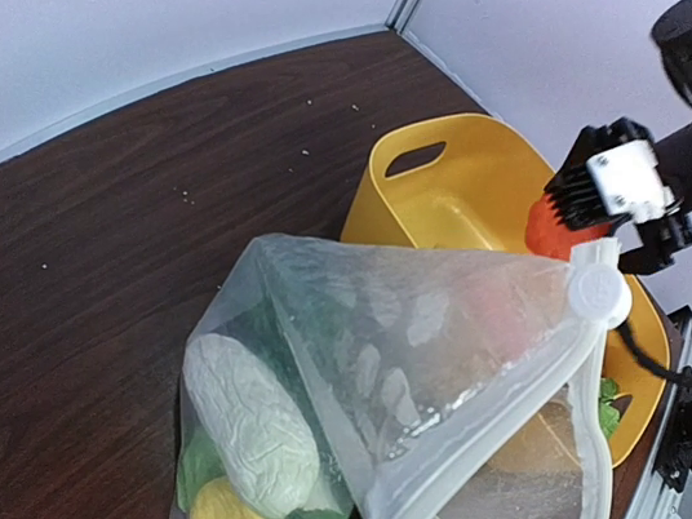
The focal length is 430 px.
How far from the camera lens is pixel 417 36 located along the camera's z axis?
685mm

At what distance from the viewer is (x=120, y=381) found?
284 millimetres

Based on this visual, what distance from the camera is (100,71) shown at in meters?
0.38

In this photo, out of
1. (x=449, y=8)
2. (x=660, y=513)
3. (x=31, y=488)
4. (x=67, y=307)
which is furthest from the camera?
(x=449, y=8)

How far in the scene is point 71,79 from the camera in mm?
361

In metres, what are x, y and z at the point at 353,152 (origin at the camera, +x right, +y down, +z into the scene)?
(0.007, -0.118, 0.472)

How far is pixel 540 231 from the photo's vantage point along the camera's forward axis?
315mm

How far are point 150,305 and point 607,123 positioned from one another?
627 mm

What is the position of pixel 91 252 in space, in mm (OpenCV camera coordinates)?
(-214, -9, 323)

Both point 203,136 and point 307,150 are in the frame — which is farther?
point 307,150

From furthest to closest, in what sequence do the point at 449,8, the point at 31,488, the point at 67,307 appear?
the point at 449,8 > the point at 67,307 > the point at 31,488

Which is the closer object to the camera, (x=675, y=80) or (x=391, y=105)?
(x=675, y=80)

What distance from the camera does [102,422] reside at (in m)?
0.27

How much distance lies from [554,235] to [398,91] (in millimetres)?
352

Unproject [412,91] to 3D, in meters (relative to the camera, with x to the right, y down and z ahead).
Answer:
(0.090, -0.237, 0.575)

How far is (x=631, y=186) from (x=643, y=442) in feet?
1.24

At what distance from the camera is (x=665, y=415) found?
445mm

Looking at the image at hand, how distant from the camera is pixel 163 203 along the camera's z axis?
1.206ft

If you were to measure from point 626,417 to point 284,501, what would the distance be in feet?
0.97

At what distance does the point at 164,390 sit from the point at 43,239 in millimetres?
172

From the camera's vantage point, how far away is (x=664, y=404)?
1.484ft

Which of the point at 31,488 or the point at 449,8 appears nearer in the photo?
the point at 31,488

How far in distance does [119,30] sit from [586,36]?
0.59 m
